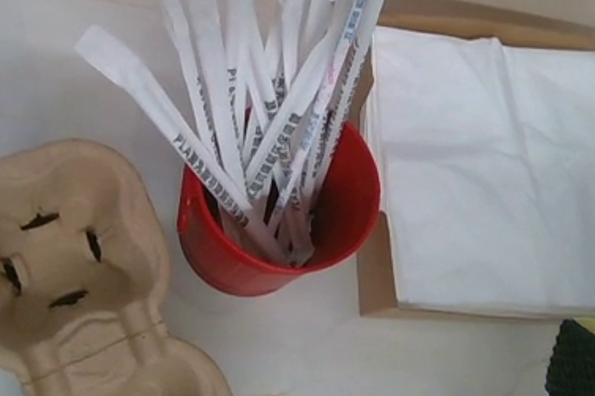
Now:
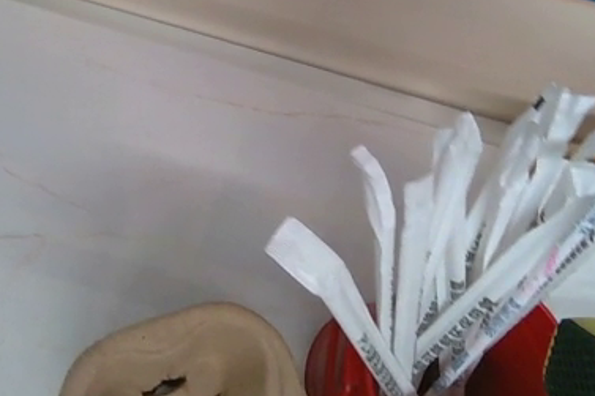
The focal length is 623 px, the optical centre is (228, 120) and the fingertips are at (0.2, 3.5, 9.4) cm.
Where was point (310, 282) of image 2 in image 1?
[113, 75]
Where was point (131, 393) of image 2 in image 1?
[10, 226]
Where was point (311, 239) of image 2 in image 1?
[111, 41]
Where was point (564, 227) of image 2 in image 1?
[335, 37]
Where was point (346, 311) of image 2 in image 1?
[153, 106]
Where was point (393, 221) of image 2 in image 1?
[187, 32]
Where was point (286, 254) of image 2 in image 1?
[89, 52]
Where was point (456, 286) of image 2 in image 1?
[270, 106]
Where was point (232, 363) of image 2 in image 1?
[98, 198]
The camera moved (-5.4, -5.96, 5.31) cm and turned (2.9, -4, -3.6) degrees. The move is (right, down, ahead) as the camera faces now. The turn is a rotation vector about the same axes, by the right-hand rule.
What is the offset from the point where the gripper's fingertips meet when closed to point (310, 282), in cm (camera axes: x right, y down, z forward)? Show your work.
Match in image 1: (113, 75)
Lens distortion: small
Corrected for the turn = (113, 75) rotated by (-2.9, 4, 3.6) degrees = (160, 101)
Disparity in y = 101 - 282 = -181 px
Pixels from centre = 101 - 120 = -19 px
Depth = (focal length * move down - pixels from centre * move ahead) / disparity = (623 * (-5.96) - (-19) * 5.31) / (-181) = (-3713.08 - (-100.89)) / (-181) = -3612.19 / (-181) = 20.0 cm
Right of the camera = (x - centre x) * depth / focal length = (310 - 228) * 20.0 / 623 = 2.6 cm
Down from the camera = (y - centre y) * depth / focal length = (282 - 120) * 20.0 / 623 = 5.2 cm
Offset = (right, down, depth) - fingertips = (2.6, 5.2, 20.0) - (0.2, 3.5, 9.4) = (2.4, 1.7, 10.6) cm
Between the fingers? no
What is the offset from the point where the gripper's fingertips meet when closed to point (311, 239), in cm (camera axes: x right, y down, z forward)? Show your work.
Match in image 1: (111, 41)
Lens distortion: small
Corrected for the turn = (111, 41) rotated by (-2.9, 4, 3.6) degrees = (160, 68)
Disparity in y = 68 - 239 = -171 px
Pixels from centre = 68 - 120 = -52 px
Depth = (focal length * move down - pixels from centre * move ahead) / disparity = (623 * (-5.96) - (-52) * 5.31) / (-171) = (-3713.08 - (-276.12)) / (-171) = -3436.96 / (-171) = 20.1 cm
Right of the camera = (x - centre x) * depth / focal length = (311 - 228) * 20.1 / 623 = 2.7 cm
Down from the camera = (y - centre y) * depth / focal length = (239 - 120) * 20.1 / 623 = 3.8 cm
Offset = (right, down, depth) - fingertips = (2.7, 3.8, 20.1) - (0.2, 3.5, 9.4) = (2.5, 0.3, 10.7) cm
Between the fingers? no
